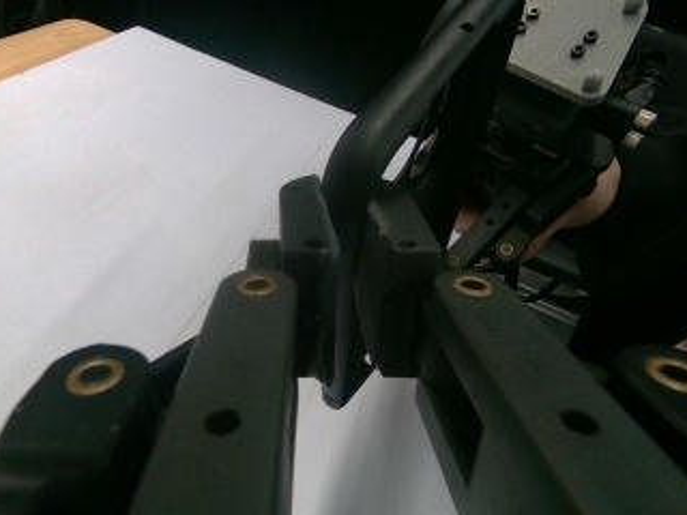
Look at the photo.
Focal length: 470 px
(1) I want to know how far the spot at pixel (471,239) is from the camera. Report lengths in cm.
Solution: 20.8 cm
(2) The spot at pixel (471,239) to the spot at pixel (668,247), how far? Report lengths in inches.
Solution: 7.4 in
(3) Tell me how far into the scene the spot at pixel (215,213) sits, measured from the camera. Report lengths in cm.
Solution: 38.3 cm
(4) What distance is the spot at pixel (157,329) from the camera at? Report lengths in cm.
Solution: 29.0 cm
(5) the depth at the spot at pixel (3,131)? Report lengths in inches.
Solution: 14.7 in
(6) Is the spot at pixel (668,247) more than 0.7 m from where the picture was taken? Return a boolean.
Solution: false
